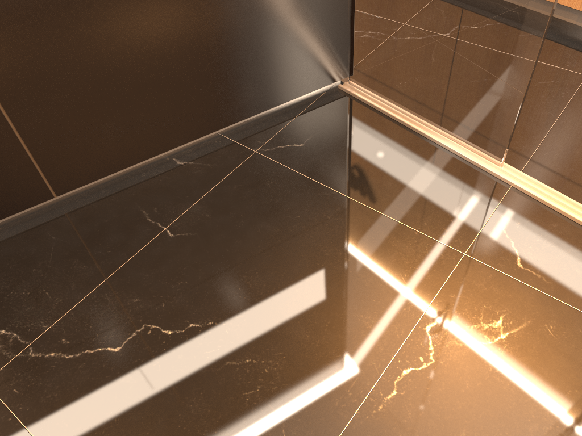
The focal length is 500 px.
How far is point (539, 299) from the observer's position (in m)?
1.67

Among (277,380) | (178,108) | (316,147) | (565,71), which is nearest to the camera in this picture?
(277,380)

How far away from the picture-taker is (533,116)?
2288 mm

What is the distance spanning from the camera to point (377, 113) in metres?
2.38

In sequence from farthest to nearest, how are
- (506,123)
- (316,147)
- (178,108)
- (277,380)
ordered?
(316,147) > (178,108) > (506,123) > (277,380)

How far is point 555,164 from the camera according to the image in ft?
6.82

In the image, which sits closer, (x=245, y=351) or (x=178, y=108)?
(x=245, y=351)

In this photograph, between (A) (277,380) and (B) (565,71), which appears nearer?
(A) (277,380)

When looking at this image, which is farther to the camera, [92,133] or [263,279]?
[92,133]

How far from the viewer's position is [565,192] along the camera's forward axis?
1976mm

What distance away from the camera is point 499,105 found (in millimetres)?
1907

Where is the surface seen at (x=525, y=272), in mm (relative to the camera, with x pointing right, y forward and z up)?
(813, 1747, -188)

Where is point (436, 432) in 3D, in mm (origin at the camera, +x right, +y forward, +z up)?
(409, 1420, -605)

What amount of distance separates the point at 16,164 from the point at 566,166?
217 centimetres

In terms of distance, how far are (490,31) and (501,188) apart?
1.99 feet

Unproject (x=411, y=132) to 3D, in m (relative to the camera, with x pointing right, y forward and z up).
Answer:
(0.55, 2.27, 0.39)

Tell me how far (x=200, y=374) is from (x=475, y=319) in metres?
0.90

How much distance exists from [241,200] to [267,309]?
1.75ft

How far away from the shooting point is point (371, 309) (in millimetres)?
1694

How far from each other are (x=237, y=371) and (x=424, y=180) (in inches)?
42.5

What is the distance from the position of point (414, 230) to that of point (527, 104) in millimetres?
968

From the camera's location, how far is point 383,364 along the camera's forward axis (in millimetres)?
1563

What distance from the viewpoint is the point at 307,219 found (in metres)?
1.98
